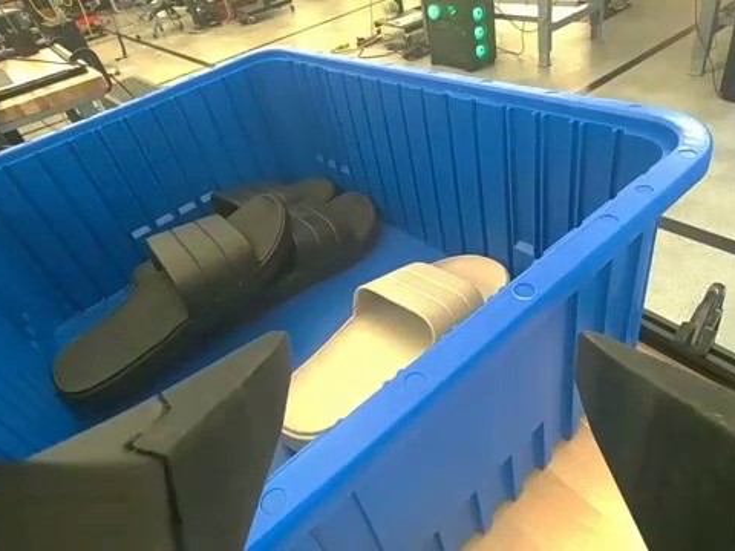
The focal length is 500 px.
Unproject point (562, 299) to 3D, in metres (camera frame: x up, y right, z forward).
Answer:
(-0.011, 0.089, 0.219)

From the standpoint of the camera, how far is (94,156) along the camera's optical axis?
577 mm

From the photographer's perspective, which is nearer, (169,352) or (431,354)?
(431,354)

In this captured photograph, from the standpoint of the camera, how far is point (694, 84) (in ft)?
8.20

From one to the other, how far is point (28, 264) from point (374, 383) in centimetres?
43.6

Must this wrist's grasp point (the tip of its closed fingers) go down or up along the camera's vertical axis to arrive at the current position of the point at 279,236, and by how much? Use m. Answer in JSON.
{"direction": "up", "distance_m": 0.058}

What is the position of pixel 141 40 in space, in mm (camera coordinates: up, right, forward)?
(2429, -2324, 5186)

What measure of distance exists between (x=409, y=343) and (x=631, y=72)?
3.05m

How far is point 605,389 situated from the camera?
0.09 metres

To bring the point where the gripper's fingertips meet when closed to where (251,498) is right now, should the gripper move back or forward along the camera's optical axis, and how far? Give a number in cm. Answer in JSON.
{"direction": "back", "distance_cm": 2.8}

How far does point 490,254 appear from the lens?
1.613ft

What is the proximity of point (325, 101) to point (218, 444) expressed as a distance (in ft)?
1.90

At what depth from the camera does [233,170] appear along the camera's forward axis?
0.68 meters

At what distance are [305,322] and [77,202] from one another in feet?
1.00

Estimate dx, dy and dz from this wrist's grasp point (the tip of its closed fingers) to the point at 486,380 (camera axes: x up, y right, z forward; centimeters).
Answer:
(-3.2, 4.1, 12.6)

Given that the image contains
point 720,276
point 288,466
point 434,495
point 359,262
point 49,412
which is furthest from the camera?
point 720,276

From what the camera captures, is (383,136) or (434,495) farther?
(383,136)

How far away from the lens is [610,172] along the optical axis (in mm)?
334

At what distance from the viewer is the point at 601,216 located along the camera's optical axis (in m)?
0.24

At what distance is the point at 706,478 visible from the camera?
0.225ft

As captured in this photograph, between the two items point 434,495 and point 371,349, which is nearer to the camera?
point 434,495

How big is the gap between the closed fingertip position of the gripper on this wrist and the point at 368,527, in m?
0.15

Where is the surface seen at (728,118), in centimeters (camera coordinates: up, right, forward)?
(73.2, 168.2, 218.8)

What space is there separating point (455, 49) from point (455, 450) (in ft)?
11.78

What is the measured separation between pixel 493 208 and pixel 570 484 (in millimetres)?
240

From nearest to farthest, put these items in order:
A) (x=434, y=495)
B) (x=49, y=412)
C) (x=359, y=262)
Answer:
(x=434, y=495)
(x=49, y=412)
(x=359, y=262)

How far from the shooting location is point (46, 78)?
5.163ft
